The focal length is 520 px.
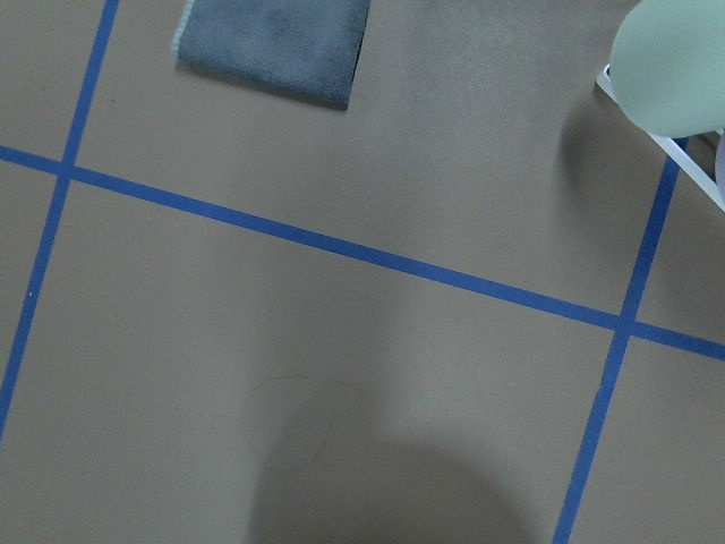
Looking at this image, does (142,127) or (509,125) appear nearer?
(509,125)

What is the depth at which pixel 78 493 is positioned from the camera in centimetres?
37.6

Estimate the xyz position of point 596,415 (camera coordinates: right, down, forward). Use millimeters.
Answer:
(152, 95, 342)

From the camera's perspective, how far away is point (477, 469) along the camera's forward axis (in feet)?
1.147

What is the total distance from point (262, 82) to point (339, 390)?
0.215 metres

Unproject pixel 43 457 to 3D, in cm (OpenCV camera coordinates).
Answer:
(-23.2, 13.6, 37.8)

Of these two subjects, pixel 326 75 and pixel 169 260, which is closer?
pixel 326 75

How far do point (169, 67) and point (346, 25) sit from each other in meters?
0.128

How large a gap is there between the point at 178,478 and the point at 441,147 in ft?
0.962

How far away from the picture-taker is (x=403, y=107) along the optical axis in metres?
0.352

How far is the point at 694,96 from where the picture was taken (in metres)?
0.241

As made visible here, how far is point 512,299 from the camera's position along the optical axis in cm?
34.7

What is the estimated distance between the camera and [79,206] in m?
0.374

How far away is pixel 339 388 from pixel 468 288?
11.1 centimetres

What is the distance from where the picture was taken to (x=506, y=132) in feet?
1.134

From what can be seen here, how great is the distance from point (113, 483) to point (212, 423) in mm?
86

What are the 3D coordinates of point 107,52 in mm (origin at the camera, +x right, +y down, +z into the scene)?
(-182, -155, 371)

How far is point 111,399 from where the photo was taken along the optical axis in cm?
37.3

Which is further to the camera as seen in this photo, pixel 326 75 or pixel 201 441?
pixel 201 441

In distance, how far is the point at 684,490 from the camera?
33.7cm

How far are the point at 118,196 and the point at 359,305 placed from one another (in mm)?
188
